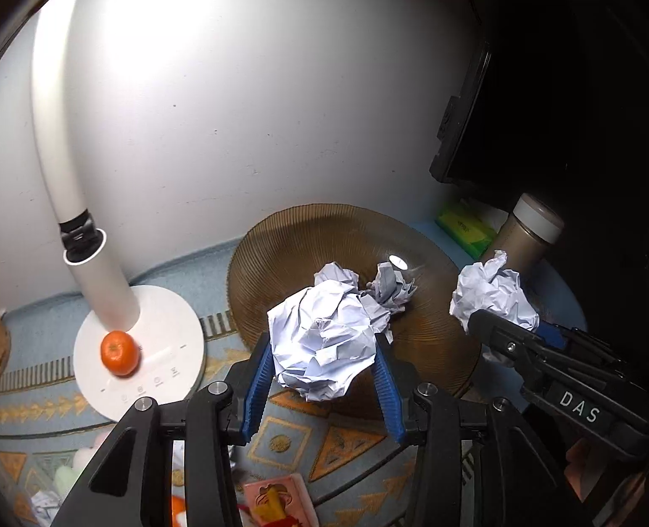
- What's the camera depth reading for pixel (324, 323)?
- Roughly 9.8 cm from the viewpoint.
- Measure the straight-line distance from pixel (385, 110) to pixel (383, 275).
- It's about 21.4 cm.
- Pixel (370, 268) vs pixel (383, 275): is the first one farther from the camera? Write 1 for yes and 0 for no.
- 1
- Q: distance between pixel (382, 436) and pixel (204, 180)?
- 31.2 cm
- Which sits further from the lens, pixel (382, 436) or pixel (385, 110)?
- Probably pixel (385, 110).
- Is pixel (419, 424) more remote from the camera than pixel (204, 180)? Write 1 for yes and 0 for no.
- 0
